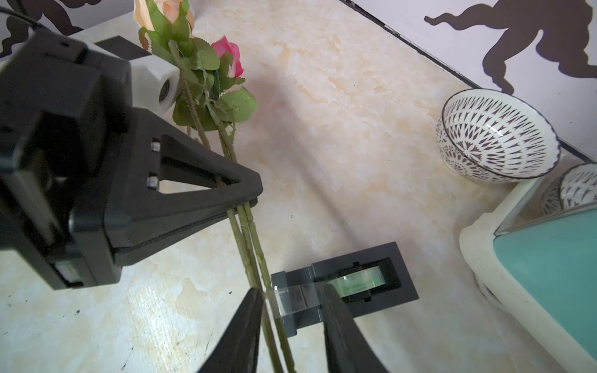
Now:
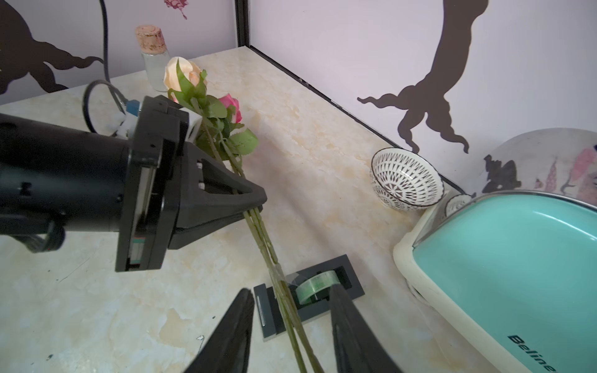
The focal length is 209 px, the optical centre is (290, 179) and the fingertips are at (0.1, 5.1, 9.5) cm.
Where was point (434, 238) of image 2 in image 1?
[535, 230]
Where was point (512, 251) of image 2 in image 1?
out of view
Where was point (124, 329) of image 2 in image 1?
[141, 294]
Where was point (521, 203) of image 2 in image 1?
out of view
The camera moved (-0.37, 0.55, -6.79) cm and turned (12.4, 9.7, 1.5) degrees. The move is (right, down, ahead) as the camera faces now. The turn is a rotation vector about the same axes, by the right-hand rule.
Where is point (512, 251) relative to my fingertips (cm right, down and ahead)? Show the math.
Same point in image 1: out of view, so can't triangulate
Estimated depth ≈ 18.6 cm
Right of the camera ≈ 19.8 cm
Down from the camera ≈ 6.0 cm
From the fingertips = (right, down, depth) - fingertips = (19.8, 6.0, 18.6) - (0.1, 5.1, 9.5) = (19.7, 0.9, 9.1) cm
Between the fingers? no
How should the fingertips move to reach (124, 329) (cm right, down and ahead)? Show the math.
Same point in image 1: (141, 294)
Lens distortion: small
Without the rotation = (141, 294) rotated by (-12.4, -9.7, -1.5) degrees = (47, 398)
Disparity in x = 47 - 124 = -77 px
Pixels from centre = 47 - 290 = -243 px
Depth = (focal length · move right - pixels from centre · move ahead) / disparity = (209 · (-0.37) - (-243) · (-6.79)) / (-77) = (-77.33 - 1649.97) / (-77) = -1727.3 / (-77) = 22.4 cm
Right of the camera ≈ -17.8 cm
Down from the camera ≈ 15.0 cm
From the fingertips = (right, down, depth) - fingertips = (-17.8, 15.0, 22.4) - (0.1, 5.1, 9.5) = (-17.9, 9.9, 12.9) cm
Between the fingers? no
